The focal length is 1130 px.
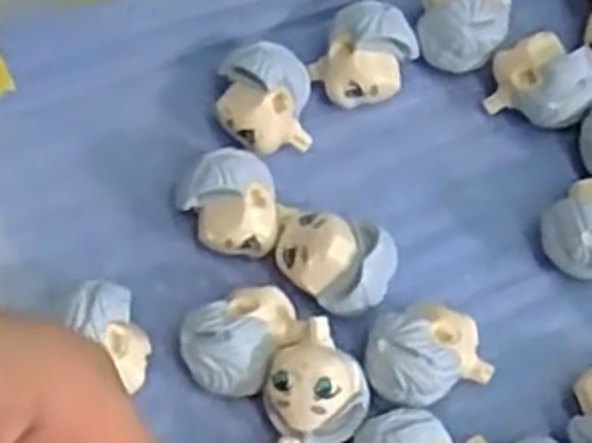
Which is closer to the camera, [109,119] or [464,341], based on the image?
[464,341]

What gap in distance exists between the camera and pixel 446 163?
298 millimetres

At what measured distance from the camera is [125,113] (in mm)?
297

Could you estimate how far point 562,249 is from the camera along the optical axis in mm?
274

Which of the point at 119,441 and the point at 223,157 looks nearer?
the point at 119,441

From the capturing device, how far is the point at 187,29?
0.292 meters

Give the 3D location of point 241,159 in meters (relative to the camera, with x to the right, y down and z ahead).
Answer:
(-0.013, -0.015, 0.279)

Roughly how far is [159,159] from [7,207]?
4.0cm

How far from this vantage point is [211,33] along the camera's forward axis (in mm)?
294

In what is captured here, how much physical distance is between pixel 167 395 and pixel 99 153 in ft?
0.214

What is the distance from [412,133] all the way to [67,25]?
0.304 feet

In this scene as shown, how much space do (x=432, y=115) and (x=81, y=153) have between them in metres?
0.093

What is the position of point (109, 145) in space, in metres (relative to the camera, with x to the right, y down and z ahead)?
(-0.048, -0.020, 0.297)

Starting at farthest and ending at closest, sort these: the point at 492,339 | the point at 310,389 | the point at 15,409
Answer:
1. the point at 492,339
2. the point at 310,389
3. the point at 15,409

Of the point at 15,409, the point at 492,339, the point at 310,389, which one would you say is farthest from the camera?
the point at 492,339

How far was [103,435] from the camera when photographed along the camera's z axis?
0.193 metres

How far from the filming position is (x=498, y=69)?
29.3cm

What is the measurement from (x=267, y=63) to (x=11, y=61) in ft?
0.206

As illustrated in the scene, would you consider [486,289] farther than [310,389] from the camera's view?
Yes

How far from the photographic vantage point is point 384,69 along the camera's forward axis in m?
0.289

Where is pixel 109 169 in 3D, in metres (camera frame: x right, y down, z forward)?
(-0.048, -0.014, 0.297)

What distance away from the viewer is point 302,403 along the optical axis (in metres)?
0.258

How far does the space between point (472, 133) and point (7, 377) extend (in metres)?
0.154
